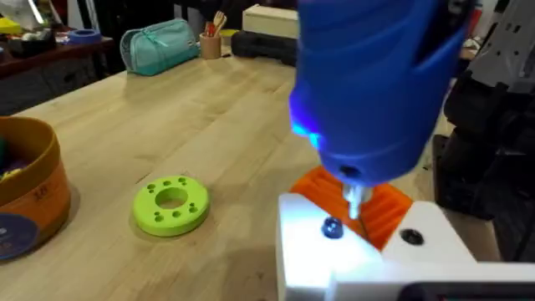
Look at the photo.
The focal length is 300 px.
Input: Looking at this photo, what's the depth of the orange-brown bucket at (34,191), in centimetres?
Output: 28.8cm
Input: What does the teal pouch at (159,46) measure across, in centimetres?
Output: 11.1cm
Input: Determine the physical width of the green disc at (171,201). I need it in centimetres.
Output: 8.5cm
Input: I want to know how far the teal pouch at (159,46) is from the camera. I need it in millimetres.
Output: 715mm
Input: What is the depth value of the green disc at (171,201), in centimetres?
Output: 38.0cm
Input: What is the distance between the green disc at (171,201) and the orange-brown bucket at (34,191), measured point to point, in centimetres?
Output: 13.9cm
